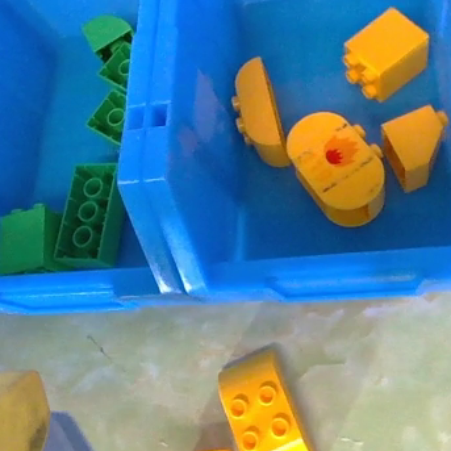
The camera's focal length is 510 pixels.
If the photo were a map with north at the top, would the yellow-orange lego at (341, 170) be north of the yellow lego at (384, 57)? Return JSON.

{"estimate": "no"}

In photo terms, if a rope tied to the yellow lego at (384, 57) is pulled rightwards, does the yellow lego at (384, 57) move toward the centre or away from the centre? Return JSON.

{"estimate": "away from the centre"}

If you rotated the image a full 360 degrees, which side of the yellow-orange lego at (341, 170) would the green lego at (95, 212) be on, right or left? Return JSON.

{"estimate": "left"}

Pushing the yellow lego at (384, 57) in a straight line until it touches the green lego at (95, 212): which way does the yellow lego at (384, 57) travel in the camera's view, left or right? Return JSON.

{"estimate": "left"}

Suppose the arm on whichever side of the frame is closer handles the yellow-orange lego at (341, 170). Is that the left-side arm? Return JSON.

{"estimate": "no"}

